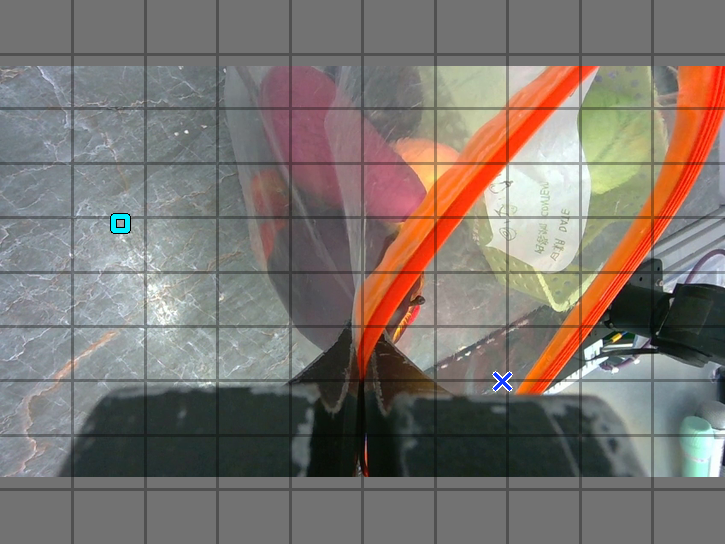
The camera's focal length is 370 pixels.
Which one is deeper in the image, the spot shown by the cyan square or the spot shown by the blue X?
the spot shown by the blue X
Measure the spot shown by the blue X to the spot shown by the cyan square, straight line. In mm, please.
430 mm
